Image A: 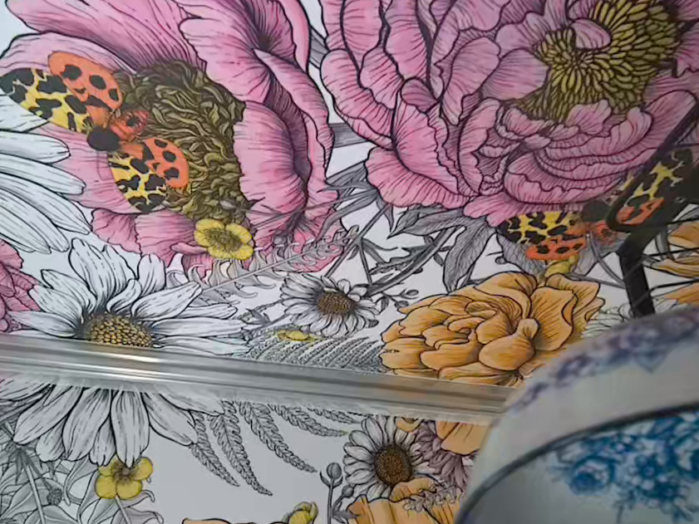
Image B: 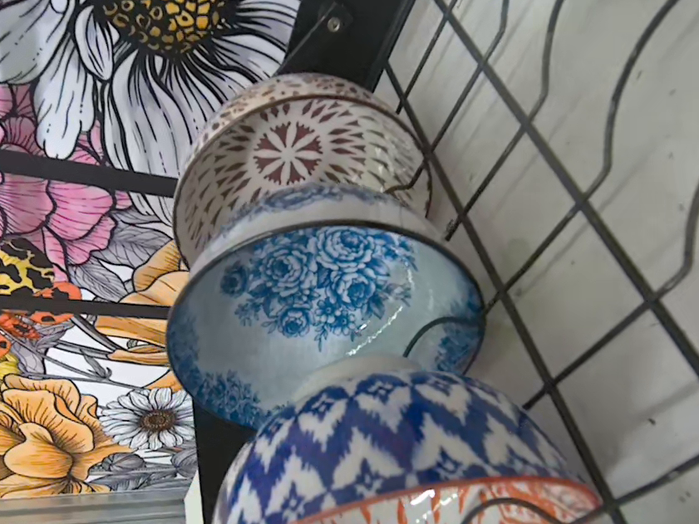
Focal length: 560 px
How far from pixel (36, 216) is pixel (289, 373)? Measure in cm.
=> About 23.7 cm
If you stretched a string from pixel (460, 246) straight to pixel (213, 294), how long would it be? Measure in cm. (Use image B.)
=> About 9.8 cm
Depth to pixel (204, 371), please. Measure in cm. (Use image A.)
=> About 73.7 cm
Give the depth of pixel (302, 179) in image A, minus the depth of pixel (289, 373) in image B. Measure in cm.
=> 24.4 cm
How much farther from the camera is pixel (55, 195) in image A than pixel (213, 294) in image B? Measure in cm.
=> 29.0 cm
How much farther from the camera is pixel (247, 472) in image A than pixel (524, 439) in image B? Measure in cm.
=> 56.3 cm
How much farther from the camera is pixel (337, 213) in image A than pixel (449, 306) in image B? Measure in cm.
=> 31.6 cm
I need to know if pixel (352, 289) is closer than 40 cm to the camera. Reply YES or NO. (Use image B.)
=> YES
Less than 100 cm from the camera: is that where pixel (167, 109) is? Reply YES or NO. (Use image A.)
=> YES
